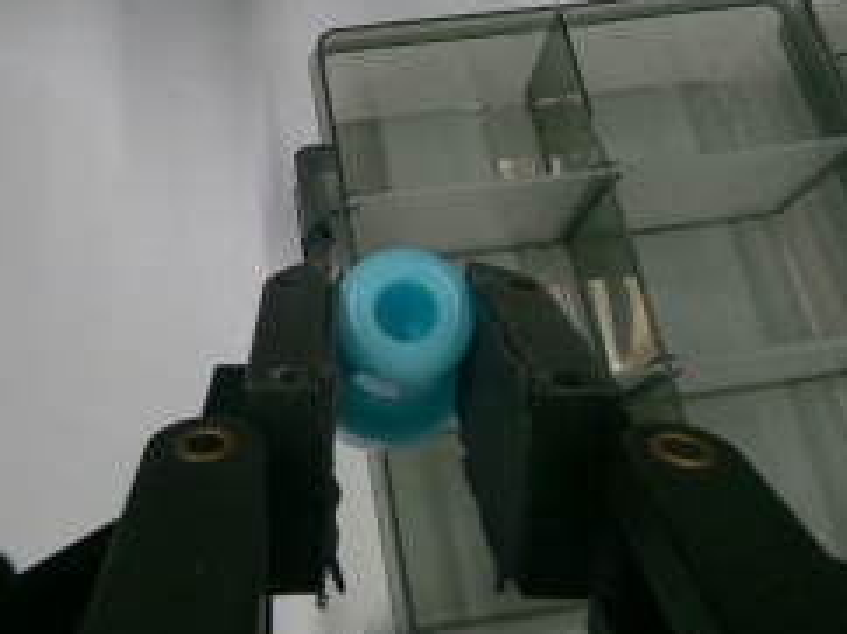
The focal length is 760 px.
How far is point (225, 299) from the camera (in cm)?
21.4
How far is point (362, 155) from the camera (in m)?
0.229
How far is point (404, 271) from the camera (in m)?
0.084
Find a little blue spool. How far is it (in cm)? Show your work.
Pixel: (397, 345)
Edges: (404, 250), (404, 443)
Span in the image = 443 − 250 = 193 px
Physical span ≈ 2.3 cm
Distance = focal length × physical span / span in the image = 760 × 2.3 / 193 = 9.1 cm
